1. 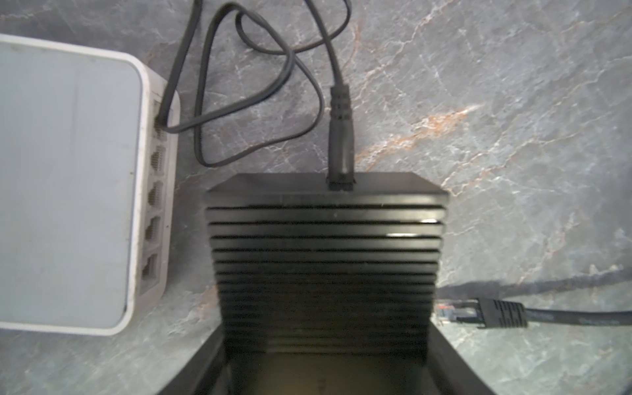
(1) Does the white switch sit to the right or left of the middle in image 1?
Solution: Left
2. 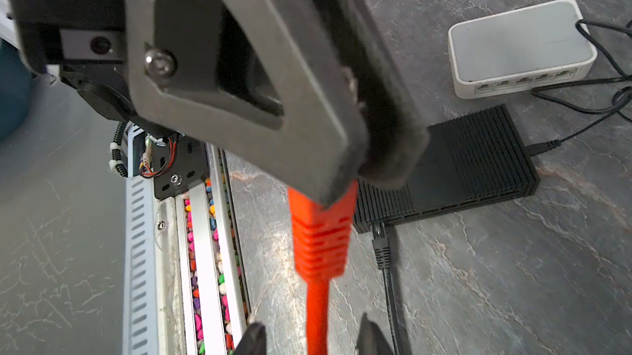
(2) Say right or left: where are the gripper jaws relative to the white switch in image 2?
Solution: Left
